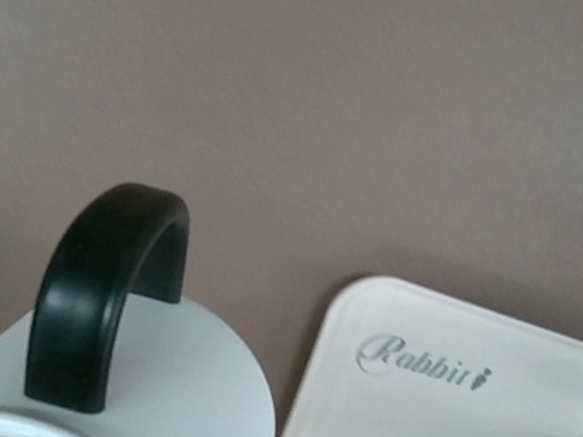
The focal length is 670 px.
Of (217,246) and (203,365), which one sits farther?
(217,246)

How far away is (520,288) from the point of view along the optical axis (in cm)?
41.7

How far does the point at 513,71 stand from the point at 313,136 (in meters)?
0.123

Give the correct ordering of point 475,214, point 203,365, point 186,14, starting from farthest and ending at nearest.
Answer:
1. point 475,214
2. point 186,14
3. point 203,365

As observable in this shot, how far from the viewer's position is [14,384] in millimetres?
130

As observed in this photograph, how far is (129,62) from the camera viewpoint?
0.382 metres

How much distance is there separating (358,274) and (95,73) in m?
0.190

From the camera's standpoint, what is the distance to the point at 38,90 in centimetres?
37.8

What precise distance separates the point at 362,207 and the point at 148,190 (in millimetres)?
268

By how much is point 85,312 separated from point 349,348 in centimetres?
29.9

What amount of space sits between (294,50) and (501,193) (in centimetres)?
14.9

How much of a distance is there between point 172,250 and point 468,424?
0.316m

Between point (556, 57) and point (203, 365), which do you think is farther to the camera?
point (556, 57)

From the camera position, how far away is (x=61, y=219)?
38.4 cm

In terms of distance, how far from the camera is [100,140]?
1.258 ft

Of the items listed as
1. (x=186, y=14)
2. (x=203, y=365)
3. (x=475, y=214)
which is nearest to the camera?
(x=203, y=365)

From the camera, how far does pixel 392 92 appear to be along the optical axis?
39.9cm

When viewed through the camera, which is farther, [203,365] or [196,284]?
[196,284]

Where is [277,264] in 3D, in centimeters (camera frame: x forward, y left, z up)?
(40.0, 0.8, -2.8)

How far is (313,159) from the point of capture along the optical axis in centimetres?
39.7

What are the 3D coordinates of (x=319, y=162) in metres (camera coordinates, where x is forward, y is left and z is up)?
(0.398, -0.016, 0.032)

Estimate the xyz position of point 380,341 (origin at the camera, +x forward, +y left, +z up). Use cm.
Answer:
(40.6, -5.5, -7.6)

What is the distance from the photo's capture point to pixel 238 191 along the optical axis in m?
0.394
